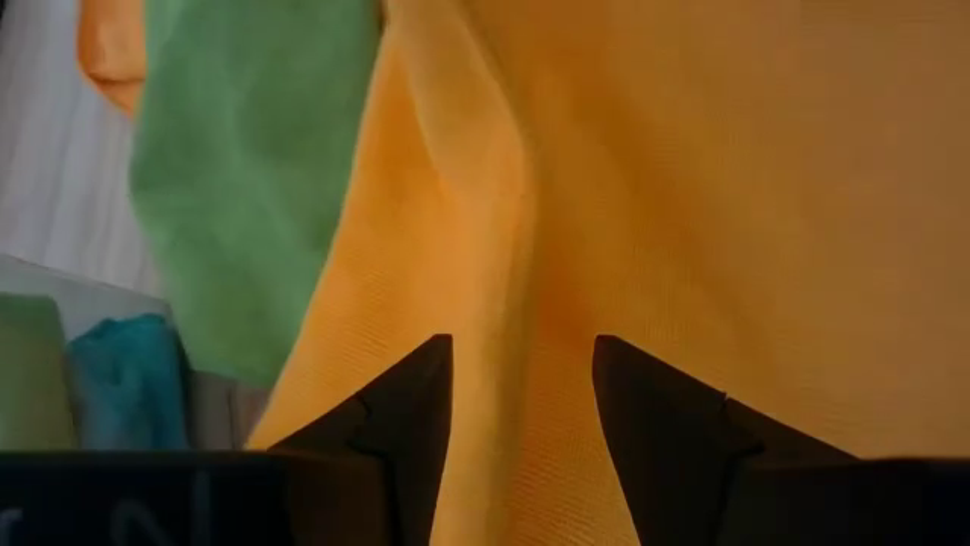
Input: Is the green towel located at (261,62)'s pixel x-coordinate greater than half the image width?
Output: no
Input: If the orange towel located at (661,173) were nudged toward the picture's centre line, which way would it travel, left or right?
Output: left
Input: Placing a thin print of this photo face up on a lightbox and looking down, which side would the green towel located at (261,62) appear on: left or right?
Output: left
